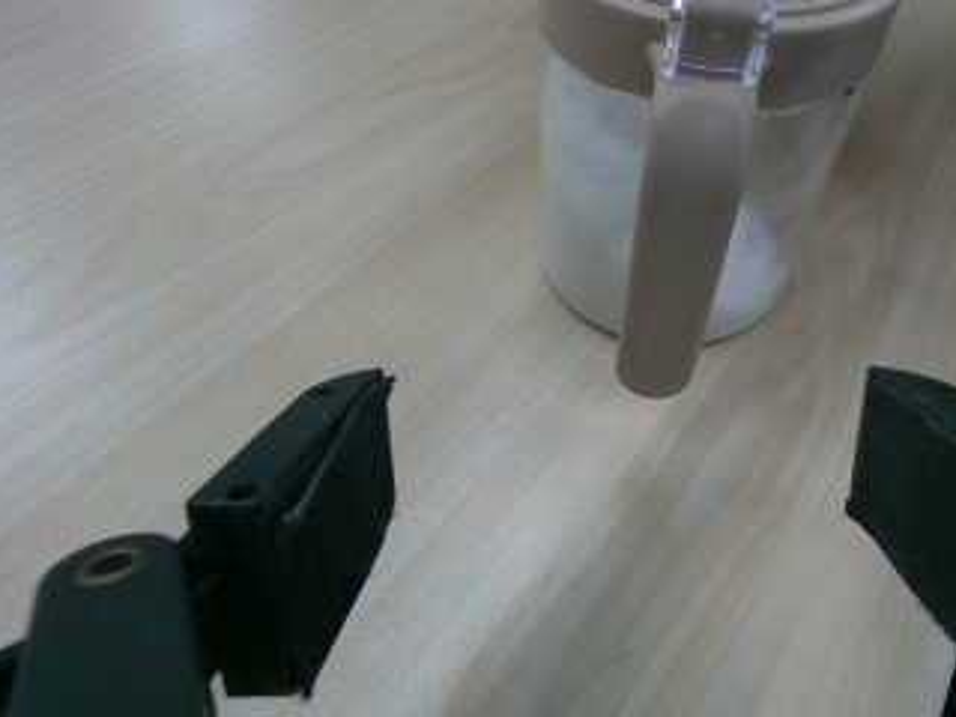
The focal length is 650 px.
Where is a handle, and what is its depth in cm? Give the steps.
Pixel: (706, 67)
Edge pixels: (641, 187), (739, 204)
Size in the image = sqrt((739 - 641)^2 + (204 - 187)^2) = 99 px
Physical size ≈ 1.8 cm
Distance from the camera = focal length * physical size / size in the image = 650 * 1.8 / 99 = 11.8 cm
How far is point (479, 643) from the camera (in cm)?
13.7
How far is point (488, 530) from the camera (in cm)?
15.3
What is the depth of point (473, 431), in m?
0.170
